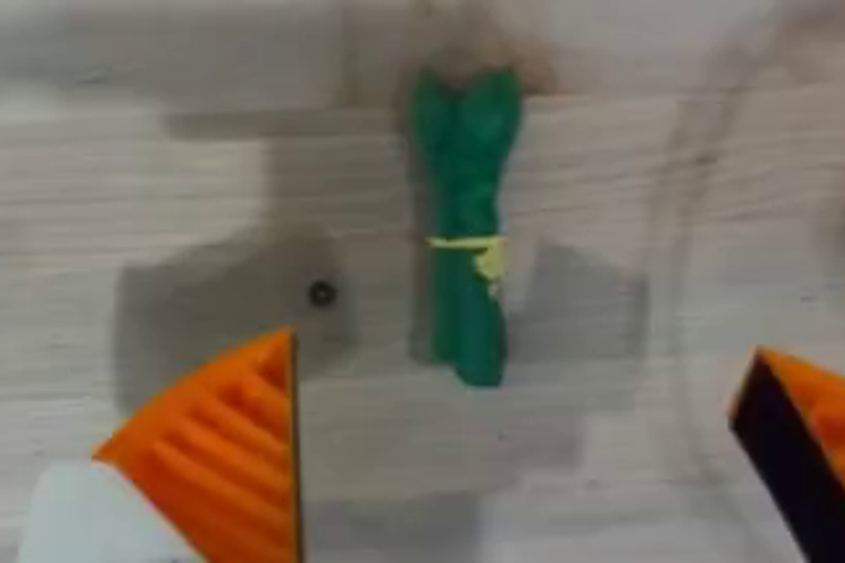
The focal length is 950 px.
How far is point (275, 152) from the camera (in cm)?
32.3
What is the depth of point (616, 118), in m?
0.332
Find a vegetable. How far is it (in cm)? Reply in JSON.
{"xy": [460, 225], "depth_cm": 31.1}
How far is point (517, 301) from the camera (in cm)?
33.7
